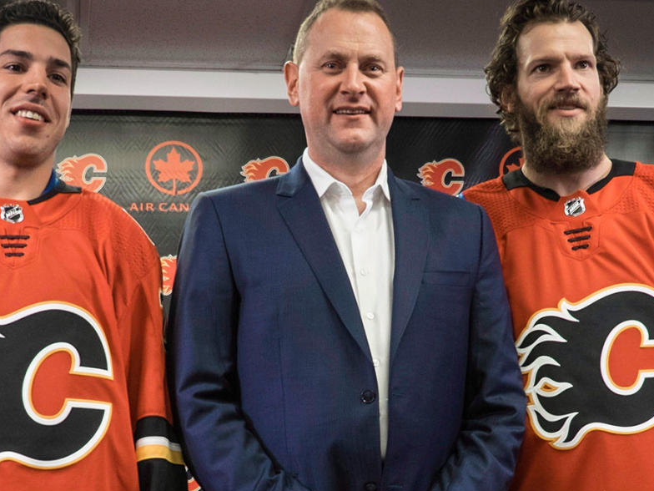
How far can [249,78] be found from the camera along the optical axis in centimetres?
408

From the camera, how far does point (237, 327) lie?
1871 mm

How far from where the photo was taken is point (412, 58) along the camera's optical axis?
4075 mm

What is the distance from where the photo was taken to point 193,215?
1.95 m

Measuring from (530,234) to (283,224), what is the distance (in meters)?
0.59

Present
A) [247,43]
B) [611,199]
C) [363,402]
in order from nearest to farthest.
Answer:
[363,402]
[611,199]
[247,43]

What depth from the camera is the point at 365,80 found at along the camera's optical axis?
196 cm

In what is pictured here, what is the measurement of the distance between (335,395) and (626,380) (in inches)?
25.1

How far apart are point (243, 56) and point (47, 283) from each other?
7.48 ft

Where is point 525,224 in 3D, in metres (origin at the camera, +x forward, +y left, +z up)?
(2.22, -0.43, 0.05)

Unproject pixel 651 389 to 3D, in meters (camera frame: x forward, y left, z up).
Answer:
(2.03, -0.64, -0.29)

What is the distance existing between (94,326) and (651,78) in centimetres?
316

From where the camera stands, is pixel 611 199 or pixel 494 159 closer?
pixel 611 199

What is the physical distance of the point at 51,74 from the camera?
6.79 feet

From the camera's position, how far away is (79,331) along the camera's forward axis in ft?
6.12

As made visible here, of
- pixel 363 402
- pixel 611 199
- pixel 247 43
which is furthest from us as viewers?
pixel 247 43

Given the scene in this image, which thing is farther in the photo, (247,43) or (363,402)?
(247,43)

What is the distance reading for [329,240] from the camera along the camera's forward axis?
6.23ft

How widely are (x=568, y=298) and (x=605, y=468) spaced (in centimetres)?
35

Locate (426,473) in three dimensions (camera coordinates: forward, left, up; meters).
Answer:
(1.80, -0.18, -0.40)

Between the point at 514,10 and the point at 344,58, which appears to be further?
the point at 514,10

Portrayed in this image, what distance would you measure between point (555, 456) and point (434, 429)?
0.33 meters

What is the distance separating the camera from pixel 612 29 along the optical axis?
3902 millimetres
